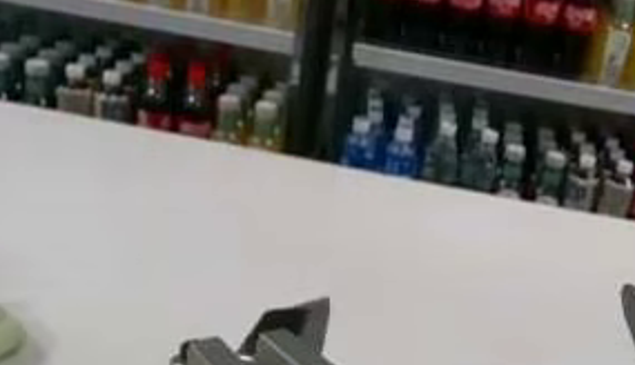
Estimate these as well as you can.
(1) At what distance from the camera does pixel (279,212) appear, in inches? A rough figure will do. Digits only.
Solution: 23
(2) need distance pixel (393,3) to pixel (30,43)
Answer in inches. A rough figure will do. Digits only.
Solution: 30
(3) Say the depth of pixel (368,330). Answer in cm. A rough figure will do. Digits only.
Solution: 46
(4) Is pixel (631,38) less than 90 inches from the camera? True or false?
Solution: True.
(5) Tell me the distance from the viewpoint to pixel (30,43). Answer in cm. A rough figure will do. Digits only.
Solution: 160
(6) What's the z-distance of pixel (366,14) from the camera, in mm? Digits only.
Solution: 1344
